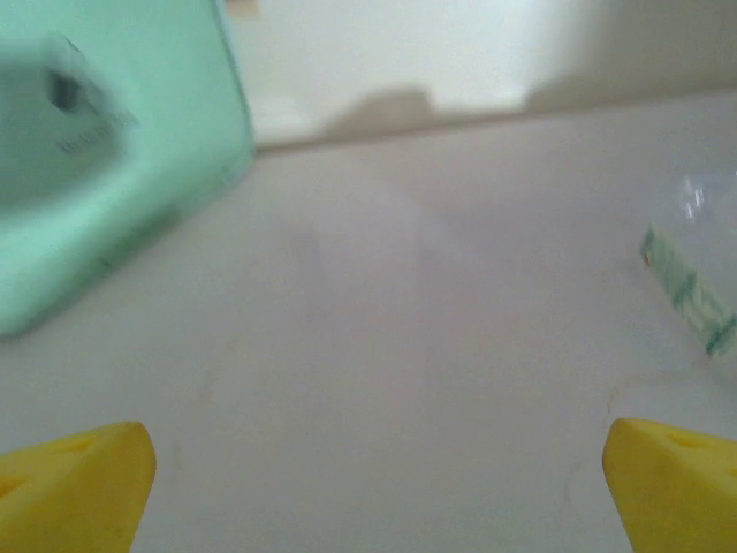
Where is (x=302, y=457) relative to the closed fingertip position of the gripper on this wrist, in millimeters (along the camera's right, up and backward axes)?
(-33, -52, -121)

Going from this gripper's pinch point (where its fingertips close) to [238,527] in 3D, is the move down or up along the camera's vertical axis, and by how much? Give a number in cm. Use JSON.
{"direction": "down", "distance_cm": 7.4}

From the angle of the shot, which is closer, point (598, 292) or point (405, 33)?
point (598, 292)

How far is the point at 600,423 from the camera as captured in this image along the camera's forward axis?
0.212 metres

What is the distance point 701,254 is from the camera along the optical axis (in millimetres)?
219

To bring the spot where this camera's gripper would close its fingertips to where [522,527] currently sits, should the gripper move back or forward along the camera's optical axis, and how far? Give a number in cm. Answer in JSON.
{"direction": "forward", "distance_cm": 9.0}

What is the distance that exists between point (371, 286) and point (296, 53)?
248 mm

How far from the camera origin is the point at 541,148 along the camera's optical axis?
1.293 feet

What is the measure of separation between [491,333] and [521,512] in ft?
0.311

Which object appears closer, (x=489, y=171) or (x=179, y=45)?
(x=179, y=45)

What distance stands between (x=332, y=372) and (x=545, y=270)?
0.149 m

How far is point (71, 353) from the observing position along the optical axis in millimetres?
276

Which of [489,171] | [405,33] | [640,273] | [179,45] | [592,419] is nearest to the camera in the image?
[592,419]

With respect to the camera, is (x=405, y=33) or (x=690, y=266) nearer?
(x=690, y=266)

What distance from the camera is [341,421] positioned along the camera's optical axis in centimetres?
22.6

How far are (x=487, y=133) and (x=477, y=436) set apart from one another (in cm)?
30.2

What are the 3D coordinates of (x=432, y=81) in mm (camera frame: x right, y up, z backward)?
(61, 188, -436)

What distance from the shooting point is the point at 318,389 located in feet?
0.789

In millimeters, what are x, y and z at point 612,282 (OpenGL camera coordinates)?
(148, -4, -273)

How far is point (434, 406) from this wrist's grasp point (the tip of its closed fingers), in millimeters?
141

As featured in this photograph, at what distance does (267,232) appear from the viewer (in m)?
0.345

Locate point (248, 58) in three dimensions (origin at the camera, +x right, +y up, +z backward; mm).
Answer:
(-110, 197, -408)

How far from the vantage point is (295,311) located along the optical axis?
0.283 m

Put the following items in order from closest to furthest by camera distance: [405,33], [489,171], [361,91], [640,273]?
1. [640,273]
2. [489,171]
3. [405,33]
4. [361,91]

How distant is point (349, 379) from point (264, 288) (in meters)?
0.095

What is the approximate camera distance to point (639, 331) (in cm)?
24.7
